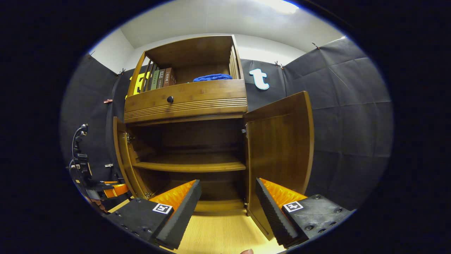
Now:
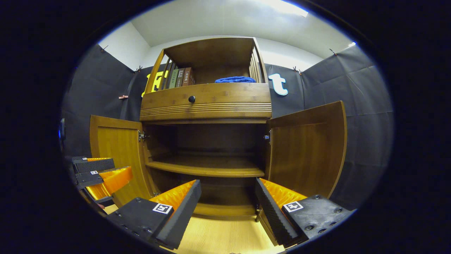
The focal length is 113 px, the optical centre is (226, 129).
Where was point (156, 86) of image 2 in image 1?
[139, 88]
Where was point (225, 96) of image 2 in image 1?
[201, 94]
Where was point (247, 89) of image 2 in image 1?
[223, 86]
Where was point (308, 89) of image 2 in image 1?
[289, 83]
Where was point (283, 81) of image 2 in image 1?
[264, 76]
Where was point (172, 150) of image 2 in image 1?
[158, 150]
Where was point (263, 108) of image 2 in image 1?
[238, 103]
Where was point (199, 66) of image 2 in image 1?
[180, 66]
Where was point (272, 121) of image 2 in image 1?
[247, 115]
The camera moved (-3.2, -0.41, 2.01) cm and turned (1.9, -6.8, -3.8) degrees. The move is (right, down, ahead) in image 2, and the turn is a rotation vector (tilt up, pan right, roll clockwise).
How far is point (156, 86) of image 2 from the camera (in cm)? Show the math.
Match in image 1: (139, 88)
Lens distortion: too large to triangulate
Depth by eye ≈ 82.9 cm
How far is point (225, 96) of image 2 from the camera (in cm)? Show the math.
Match in image 1: (201, 94)
Lens distortion: too large to triangulate
Depth by eye ≈ 39.2 cm
